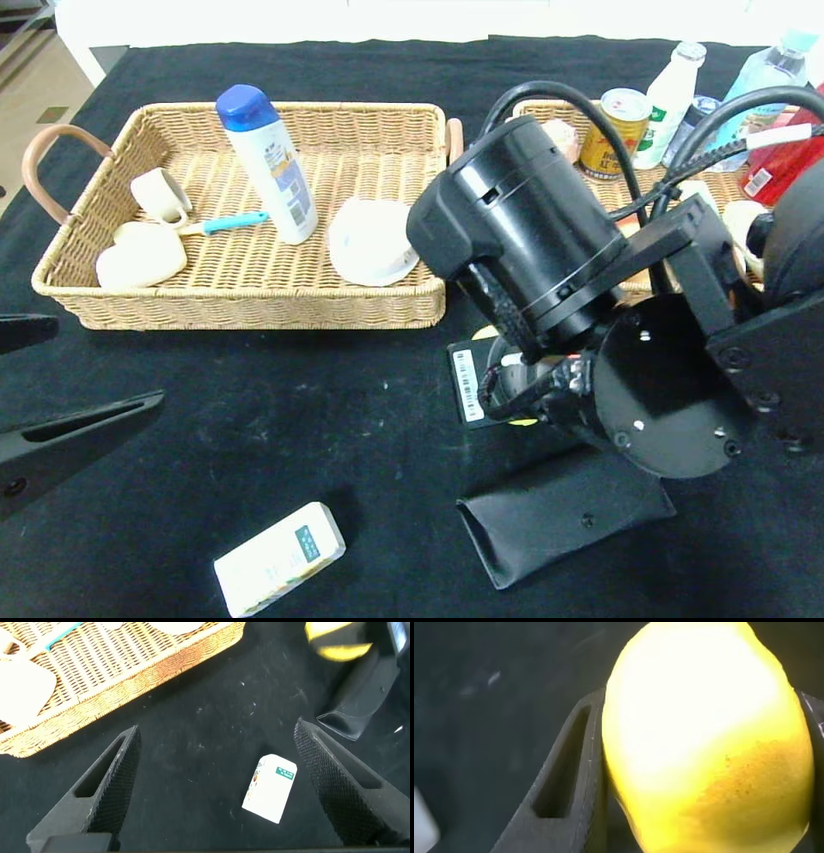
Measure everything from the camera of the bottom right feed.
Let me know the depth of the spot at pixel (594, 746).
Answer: It's 112 millimetres away.
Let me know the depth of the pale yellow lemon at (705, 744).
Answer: It's 93 millimetres away.
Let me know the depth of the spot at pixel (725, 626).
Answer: It's 108 millimetres away.
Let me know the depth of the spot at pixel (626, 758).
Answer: It's 103 millimetres away.
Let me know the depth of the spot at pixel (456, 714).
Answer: It's 223 millimetres away.
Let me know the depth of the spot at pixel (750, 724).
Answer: It's 92 millimetres away.
